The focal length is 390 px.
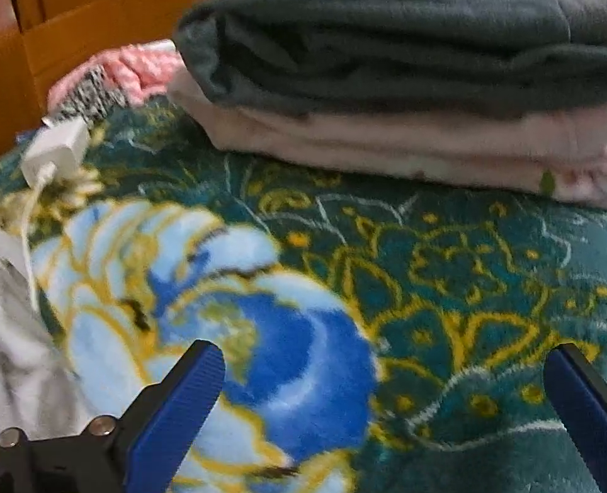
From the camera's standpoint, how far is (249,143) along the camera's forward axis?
24.2 cm

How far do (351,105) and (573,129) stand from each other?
0.414ft

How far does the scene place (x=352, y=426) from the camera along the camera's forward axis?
12.0 cm

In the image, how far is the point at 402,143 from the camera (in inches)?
8.11

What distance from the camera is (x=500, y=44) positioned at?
0.468ft

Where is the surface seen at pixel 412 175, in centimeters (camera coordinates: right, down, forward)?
(6.4, -4.2, 21.7)

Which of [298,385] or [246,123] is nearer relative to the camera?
[298,385]

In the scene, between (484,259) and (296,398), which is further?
(484,259)

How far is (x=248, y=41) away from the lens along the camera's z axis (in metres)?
0.19

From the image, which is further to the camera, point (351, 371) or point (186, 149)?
point (186, 149)

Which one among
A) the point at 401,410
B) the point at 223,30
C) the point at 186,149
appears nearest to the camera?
the point at 401,410

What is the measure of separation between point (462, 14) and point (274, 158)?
0.480ft

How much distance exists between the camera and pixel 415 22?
0.15m

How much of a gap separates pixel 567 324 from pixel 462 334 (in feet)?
0.16

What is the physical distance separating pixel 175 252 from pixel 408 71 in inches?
5.86

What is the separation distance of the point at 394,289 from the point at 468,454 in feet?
0.25

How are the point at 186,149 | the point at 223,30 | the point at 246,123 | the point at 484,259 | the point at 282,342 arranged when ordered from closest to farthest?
1. the point at 282,342
2. the point at 484,259
3. the point at 223,30
4. the point at 246,123
5. the point at 186,149

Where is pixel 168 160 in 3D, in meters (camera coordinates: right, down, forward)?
(-0.096, -0.058, 0.253)

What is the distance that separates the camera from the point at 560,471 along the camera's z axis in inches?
3.64

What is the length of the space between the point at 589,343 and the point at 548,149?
4.36 inches

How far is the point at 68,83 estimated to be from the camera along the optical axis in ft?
1.05

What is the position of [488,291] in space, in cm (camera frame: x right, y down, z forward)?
(8.1, 2.1, 15.4)

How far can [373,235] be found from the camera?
190mm
